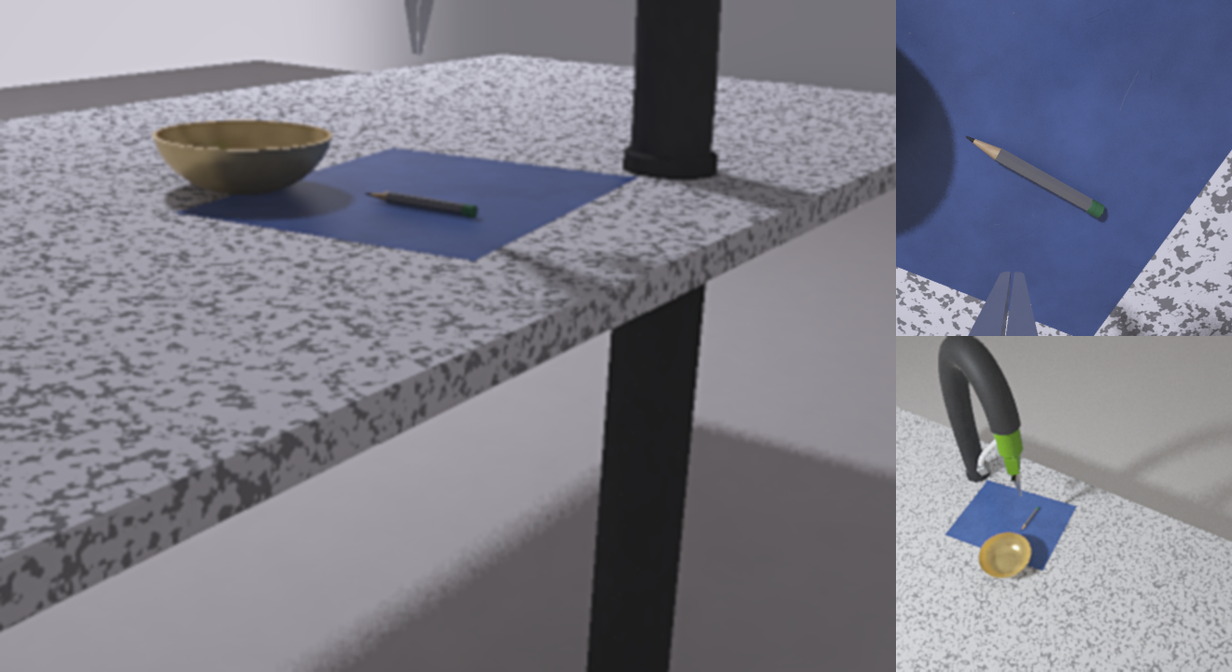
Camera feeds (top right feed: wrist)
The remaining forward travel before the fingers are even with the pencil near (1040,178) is 11 cm.
